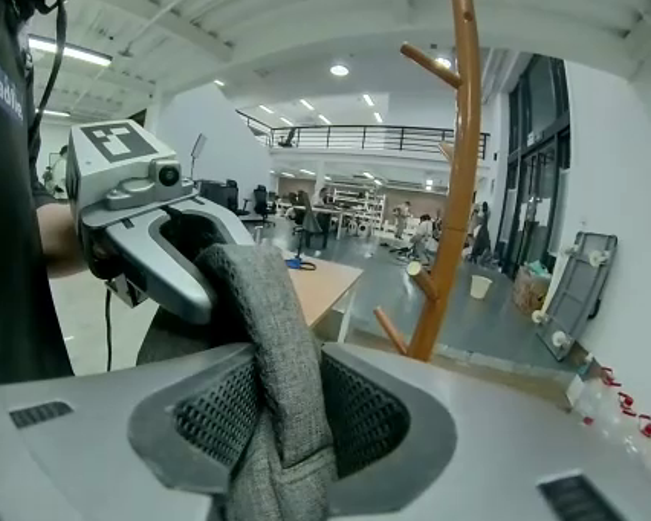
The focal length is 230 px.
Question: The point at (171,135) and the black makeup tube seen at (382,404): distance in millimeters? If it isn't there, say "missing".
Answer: missing

Question: At which pixel can you see a coat rack, and how far away, in millimeters? If it isn't there, say "missing".
Answer: (456,156), 260 millimeters

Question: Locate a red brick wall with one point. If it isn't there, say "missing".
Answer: missing

